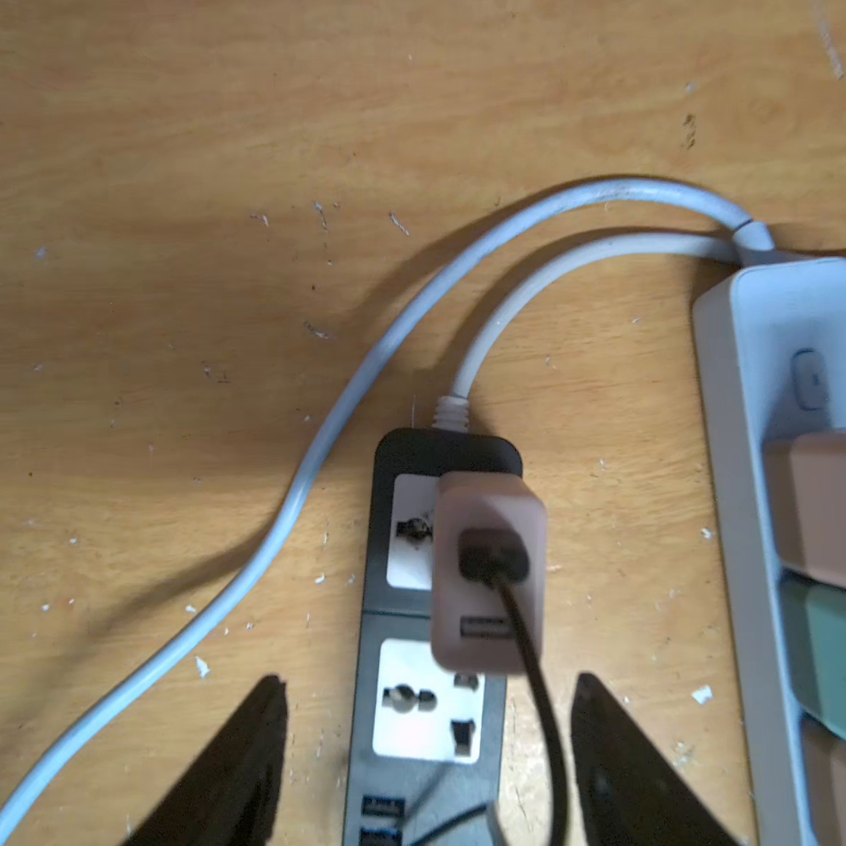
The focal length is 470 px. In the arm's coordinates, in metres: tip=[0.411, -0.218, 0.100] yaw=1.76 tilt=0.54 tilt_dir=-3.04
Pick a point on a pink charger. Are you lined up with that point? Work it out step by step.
Pink charger: at (487, 652)
Going straight down, the gripper lands at: (410, 612)
Offset right in the picture ≈ 0.016 m
Offset up in the picture ≈ 0.004 m
Picture right, in the arm's axes = (cos(yaw), sin(yaw)) = (cos(1.76), sin(1.76)) = (-0.188, 0.982)
Picture up, in the arm's axes = (-sin(yaw), cos(yaw)) = (-0.982, -0.188)
Move = offset right · picture right + offset up · picture up = 0.016 · (-0.188, 0.982) + 0.004 · (-0.982, -0.188) = (-0.007, 0.015) m
Goal = tip + move = (0.411, -0.218) + (-0.007, 0.015) = (0.404, -0.203) m
Distance to move = √((-0.007)² + 0.015²) = 0.017 m
Lined up (within 0.02 m)? 0.017 < 0.02, so yes
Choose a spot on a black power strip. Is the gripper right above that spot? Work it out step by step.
Black power strip: at (427, 775)
Going straight down, the gripper lands at: (410, 612)
Offset right in the picture ≈ 0.005 m
Offset up in the picture ≈ -0.048 m
Picture right, in the arm's axes = (cos(yaw), sin(yaw)) = (cos(1.76), sin(1.76)) = (-0.188, 0.982)
Picture up, in the arm's axes = (-sin(yaw), cos(yaw)) = (-0.982, -0.188)
Move = offset right · picture right + offset up · picture up = 0.005 · (-0.188, 0.982) + (-0.048) · (-0.982, -0.188) = (0.046, 0.014) m
Goal = tip + move = (0.411, -0.218) + (0.046, 0.014) = (0.457, -0.204) m
Distance to move = √(0.046² + 0.014²) = 0.048 m
Lined up (within 0.02 m)? 0.048 ≥ 0.02, so no
